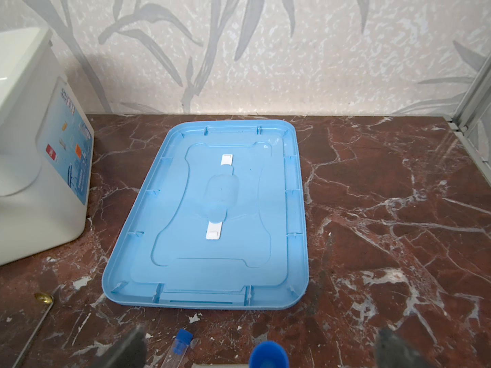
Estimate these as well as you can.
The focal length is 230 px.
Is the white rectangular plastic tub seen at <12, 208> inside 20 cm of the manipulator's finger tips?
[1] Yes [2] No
2
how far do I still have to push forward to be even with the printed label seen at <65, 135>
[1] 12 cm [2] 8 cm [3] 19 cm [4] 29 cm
4
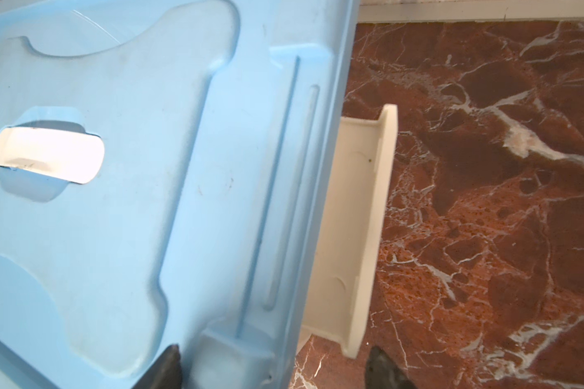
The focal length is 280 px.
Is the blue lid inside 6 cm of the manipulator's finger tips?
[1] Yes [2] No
2
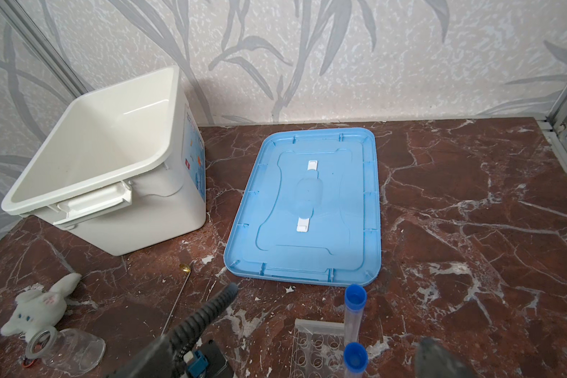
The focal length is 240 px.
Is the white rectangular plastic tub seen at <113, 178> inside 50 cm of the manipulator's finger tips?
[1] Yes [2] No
1
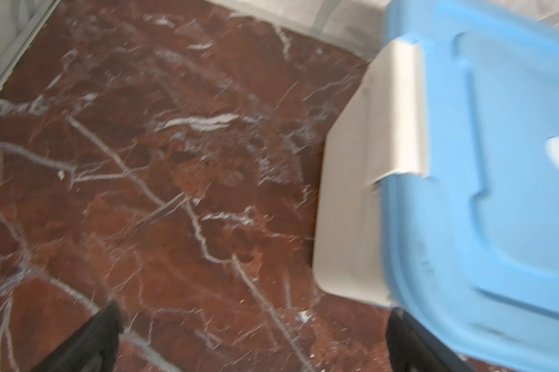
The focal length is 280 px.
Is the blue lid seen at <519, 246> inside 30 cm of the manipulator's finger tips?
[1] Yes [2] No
1
